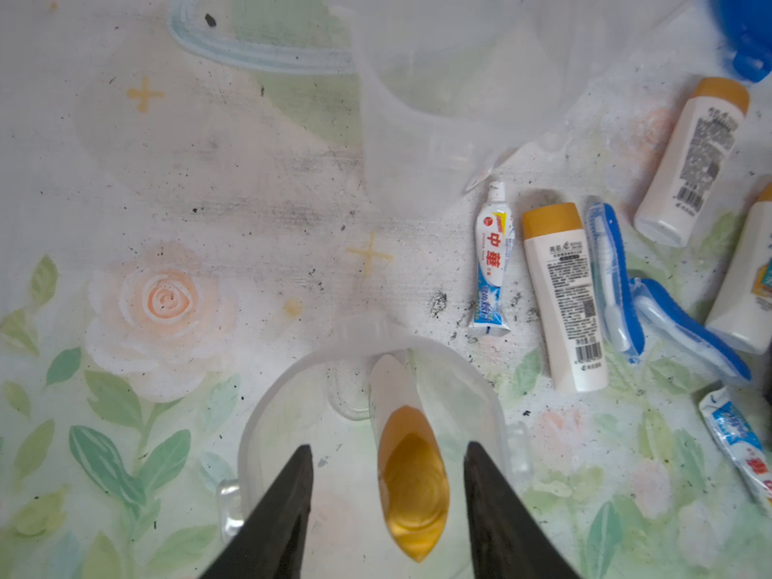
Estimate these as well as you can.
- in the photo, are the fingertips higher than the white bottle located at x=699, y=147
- No.
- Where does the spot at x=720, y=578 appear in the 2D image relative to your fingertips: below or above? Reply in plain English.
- In the 2D image, the spot at x=720, y=578 is below the fingertips.
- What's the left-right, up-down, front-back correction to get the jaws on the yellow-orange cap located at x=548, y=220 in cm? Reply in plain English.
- 10.6 cm right, 2.3 cm up and 15.1 cm forward in the gripper frame.
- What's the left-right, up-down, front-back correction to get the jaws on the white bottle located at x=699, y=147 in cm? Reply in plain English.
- 21.5 cm right, 6.3 cm up and 17.9 cm forward in the gripper frame.
